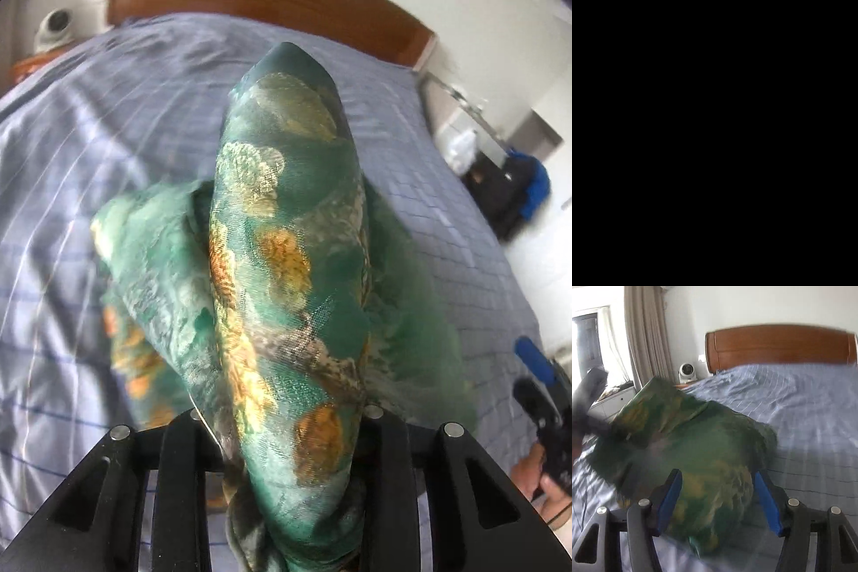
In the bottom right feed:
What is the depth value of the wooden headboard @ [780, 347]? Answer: roughly 137.9 centimetres
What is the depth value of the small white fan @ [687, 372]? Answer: roughly 206.6 centimetres
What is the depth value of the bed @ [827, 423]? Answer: roughly 50.4 centimetres
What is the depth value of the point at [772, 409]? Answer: roughly 70.1 centimetres
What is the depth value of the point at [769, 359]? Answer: roughly 149.7 centimetres
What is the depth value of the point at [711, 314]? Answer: roughly 162.6 centimetres
